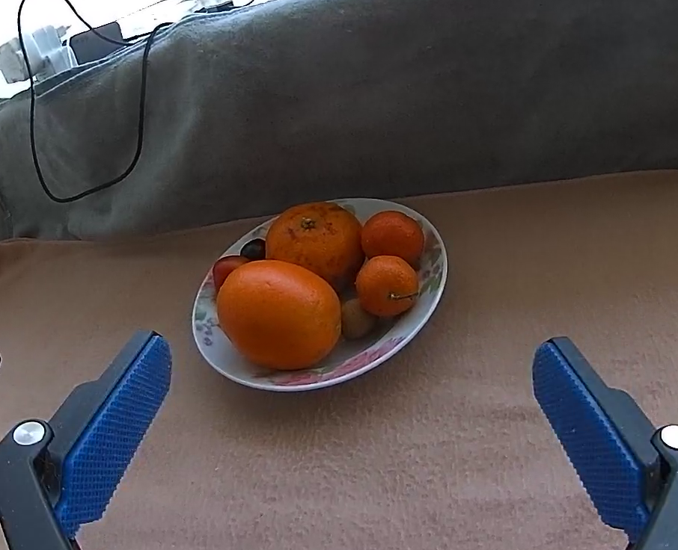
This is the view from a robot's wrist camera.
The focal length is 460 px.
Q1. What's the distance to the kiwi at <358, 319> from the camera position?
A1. 28.4 cm.

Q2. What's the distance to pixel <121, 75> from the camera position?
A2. 34.2 cm.

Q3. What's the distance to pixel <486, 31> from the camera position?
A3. 26.5 cm.

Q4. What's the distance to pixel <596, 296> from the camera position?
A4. 26.3 cm.

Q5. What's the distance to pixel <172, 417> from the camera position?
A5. 29.0 cm.

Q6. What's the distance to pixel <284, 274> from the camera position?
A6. 26.3 cm.

